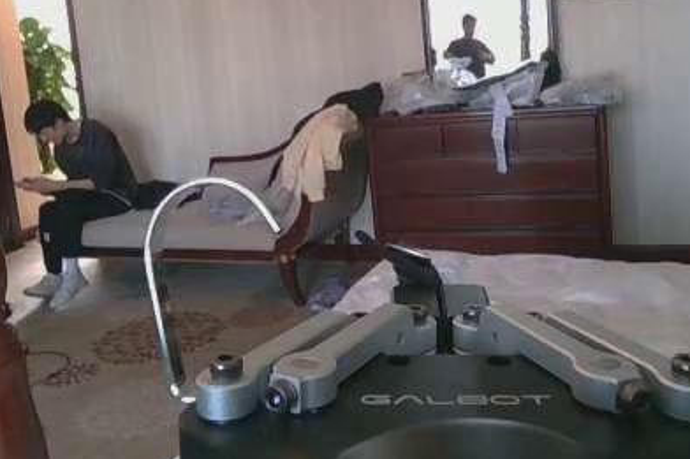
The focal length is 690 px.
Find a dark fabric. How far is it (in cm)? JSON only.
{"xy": [95, 157], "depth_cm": 389.6}
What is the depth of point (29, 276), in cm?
433.6
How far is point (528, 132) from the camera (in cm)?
322.5
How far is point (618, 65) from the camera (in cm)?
354.1
